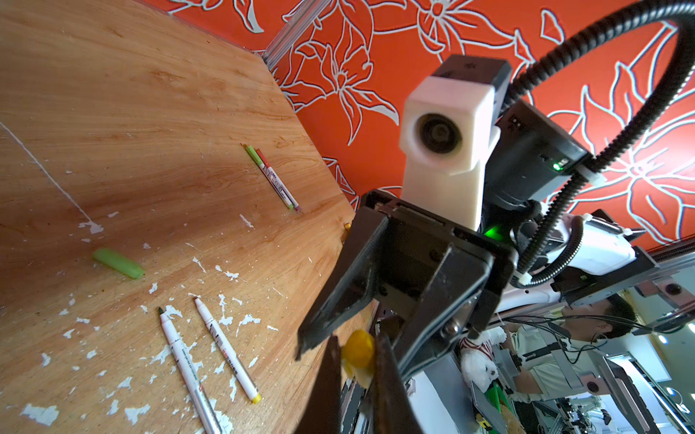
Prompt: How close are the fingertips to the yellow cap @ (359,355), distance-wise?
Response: 0.014 meters

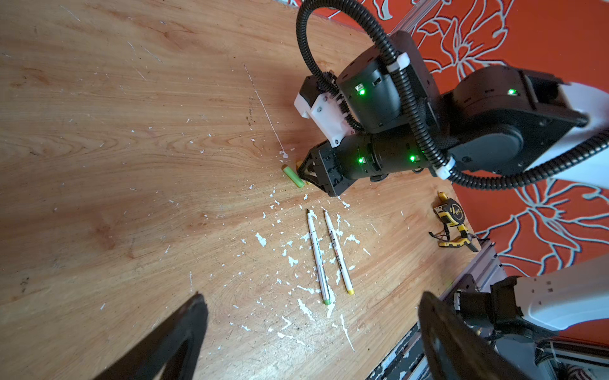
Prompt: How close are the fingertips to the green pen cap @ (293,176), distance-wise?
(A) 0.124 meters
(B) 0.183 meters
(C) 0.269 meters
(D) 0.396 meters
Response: (C) 0.269 meters

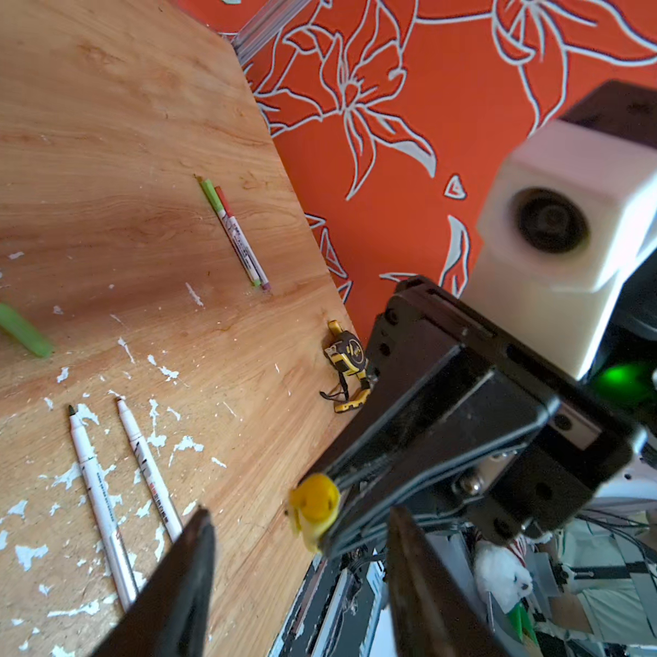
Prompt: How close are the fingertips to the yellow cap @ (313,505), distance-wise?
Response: 0.014 meters

